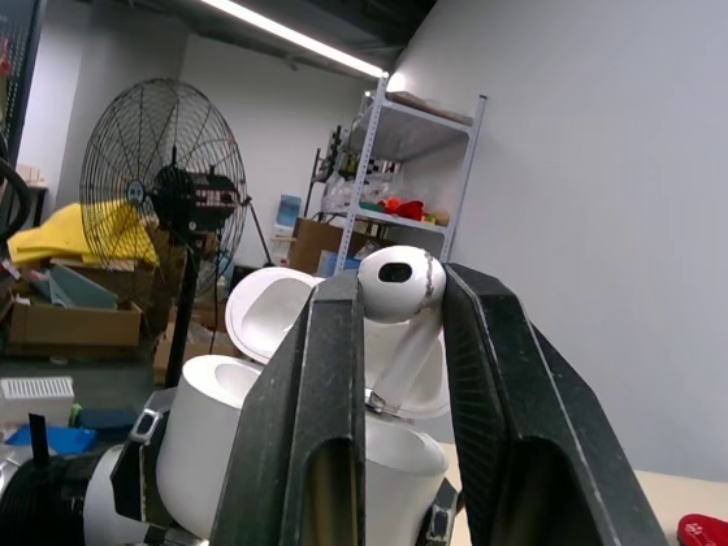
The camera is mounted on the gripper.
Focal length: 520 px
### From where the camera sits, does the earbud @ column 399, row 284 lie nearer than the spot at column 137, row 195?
Yes

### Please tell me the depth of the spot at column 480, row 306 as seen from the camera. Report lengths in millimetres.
76 mm.

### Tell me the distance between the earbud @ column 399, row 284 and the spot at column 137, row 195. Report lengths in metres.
It's about 1.19 m.

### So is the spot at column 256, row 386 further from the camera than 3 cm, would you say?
Yes

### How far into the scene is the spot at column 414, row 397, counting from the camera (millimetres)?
130 mm.

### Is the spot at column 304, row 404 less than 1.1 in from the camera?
No

